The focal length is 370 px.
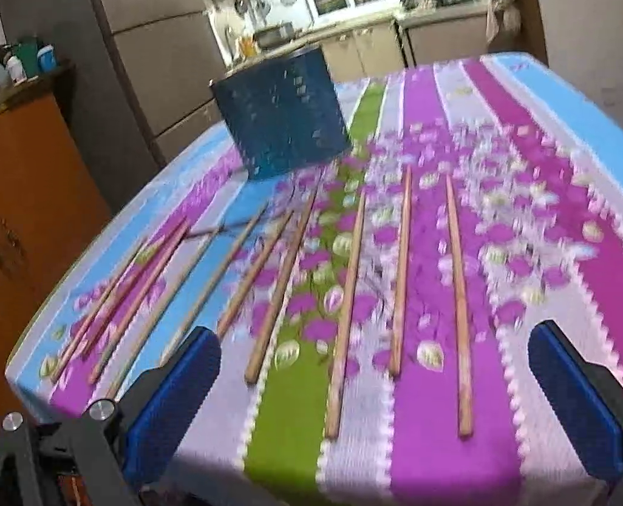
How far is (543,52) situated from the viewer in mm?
1156

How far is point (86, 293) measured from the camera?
425 millimetres

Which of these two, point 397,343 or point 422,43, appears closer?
point 397,343

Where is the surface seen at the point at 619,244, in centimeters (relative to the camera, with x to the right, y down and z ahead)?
(20.2, -0.2, 18.6)

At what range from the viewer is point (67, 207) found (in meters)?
0.94

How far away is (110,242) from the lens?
1.742ft

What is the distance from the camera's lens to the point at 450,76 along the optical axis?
591 millimetres

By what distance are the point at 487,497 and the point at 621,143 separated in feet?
1.14

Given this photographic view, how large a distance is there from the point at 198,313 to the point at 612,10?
6.012ft

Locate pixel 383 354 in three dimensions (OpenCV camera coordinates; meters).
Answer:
(0.040, 0.059, 0.207)

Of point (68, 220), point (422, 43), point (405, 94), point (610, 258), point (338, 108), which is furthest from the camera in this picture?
point (422, 43)

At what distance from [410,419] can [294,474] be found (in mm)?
66

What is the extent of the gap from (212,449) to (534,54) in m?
1.72

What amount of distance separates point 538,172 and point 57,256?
112.4cm

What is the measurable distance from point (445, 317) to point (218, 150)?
590mm

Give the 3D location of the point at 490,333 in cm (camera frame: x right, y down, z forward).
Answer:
(9.7, 4.6, 18.7)

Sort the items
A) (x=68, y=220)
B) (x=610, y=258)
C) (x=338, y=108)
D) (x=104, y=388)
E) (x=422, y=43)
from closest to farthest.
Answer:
(x=610, y=258), (x=104, y=388), (x=338, y=108), (x=68, y=220), (x=422, y=43)

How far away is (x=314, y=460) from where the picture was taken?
170 millimetres

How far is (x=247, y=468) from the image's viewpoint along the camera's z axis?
179mm

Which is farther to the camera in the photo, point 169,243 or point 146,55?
point 146,55

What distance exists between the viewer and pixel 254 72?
388 mm

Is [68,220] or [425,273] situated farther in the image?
[68,220]

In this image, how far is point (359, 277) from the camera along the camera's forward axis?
0.872ft
